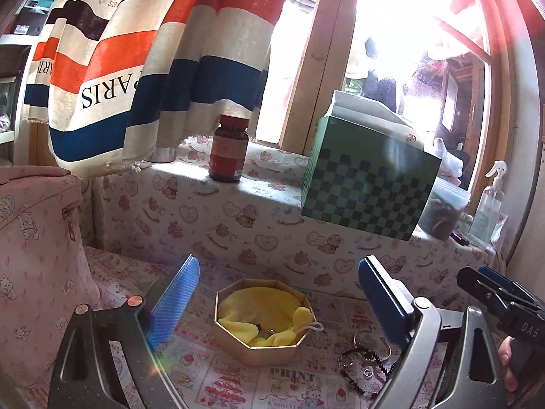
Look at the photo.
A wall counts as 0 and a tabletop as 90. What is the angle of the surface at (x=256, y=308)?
about 61°
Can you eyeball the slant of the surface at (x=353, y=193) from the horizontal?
about 84°
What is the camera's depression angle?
about 18°
